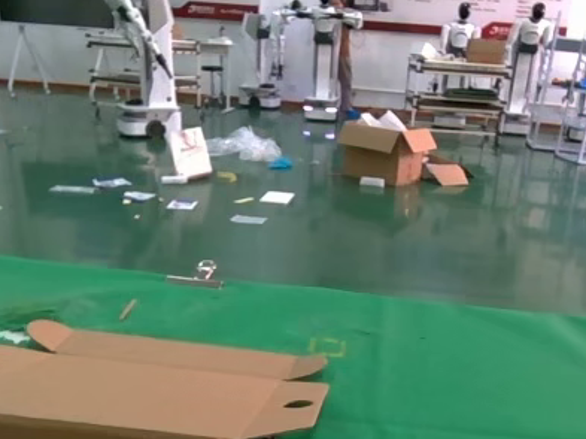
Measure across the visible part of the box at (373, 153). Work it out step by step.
Real size ≈ 54.6 cm
Edges: (345, 151), (422, 159)
Size in pixels = √((422 - 345)² + (159 - 151)²) = 77 px
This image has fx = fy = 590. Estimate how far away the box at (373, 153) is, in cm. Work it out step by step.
Distance from the camera = focal length · real size / size in pixels = 590 · 54.6 / 77 = 418.4 cm
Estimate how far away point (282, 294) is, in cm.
73.7
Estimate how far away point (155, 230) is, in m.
3.030
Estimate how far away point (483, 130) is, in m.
5.498
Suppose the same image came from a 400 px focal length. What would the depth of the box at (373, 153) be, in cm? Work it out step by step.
Distance from the camera = focal length · real size / size in pixels = 400 · 54.6 / 77 = 283.6 cm
